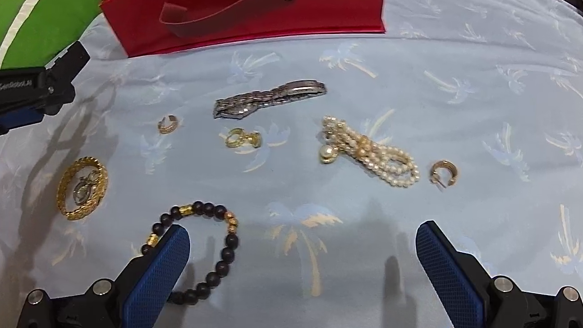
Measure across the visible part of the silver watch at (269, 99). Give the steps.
Physical size ≈ 9.0 cm
Edges: (213, 113), (325, 86)
Size in the image = √((325 − 213)² + (113 − 86)²) = 115 px
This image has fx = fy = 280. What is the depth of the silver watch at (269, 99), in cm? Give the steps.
Distance = focal length × physical size ÷ size in the image = 280 × 9.0 ÷ 115 = 21.9 cm
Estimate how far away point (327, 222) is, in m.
0.150
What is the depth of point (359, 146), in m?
0.167
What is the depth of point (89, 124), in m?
0.228
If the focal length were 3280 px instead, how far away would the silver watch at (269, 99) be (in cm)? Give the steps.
Distance = focal length × physical size ÷ size in the image = 3280 × 9.0 ÷ 115 = 256.7 cm
